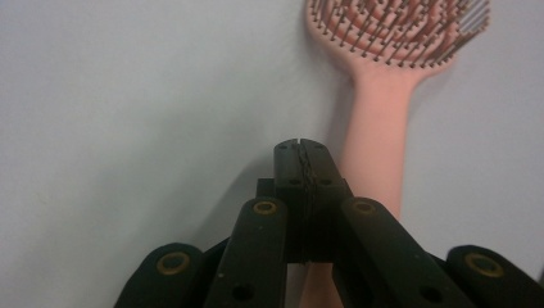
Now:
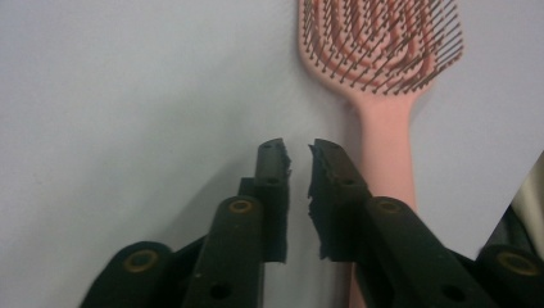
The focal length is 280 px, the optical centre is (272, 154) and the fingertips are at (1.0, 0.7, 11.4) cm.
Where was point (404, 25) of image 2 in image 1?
out of view
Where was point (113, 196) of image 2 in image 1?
[123, 212]
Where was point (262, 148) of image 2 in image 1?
[277, 149]
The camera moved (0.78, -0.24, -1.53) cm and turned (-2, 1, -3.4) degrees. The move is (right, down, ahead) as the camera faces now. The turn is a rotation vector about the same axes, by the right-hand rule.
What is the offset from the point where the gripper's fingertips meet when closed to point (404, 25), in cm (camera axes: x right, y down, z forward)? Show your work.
Match in image 1: out of view, so can't triangulate
Estimated depth ≈ 14.2 cm
Right of the camera = (x − centre x) × depth / focal length = (404 − 272) × 14.2 / 280 = 6.7 cm
Down from the camera = (y − centre y) × depth / focal length = (25 − 154) × 14.2 / 280 = -6.5 cm
Offset = (right, down, depth) − fingertips = (6.7, -6.5, 14.2) − (1.0, 0.7, 11.4) = (5.7, -7.2, 2.8) cm
Would the fingertips close on that exact spot? no
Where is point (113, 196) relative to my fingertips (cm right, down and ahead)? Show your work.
Match in image 1: (123, 212)
Lens distortion: small
Without the rotation = (123, 212) rotated by (2, -1, 3.4) degrees = (115, 193)
Disparity in y = 193 − 196 = -3 px, too small to triangulate
Estimated depth ≈ 12.9 cm
Right of the camera = (x − centre x) × depth / focal length = (113 − 272) × 12.9 / 280 = -7.3 cm
Down from the camera = (y − centre y) × depth / focal length = (196 − 154) × 12.9 / 280 = 1.9 cm
Offset = (right, down, depth) − fingertips = (-7.3, 1.9, 12.9) − (1.0, 0.7, 11.4) = (-8.3, 1.2, 1.5) cm
Would the fingertips close on that exact spot? no
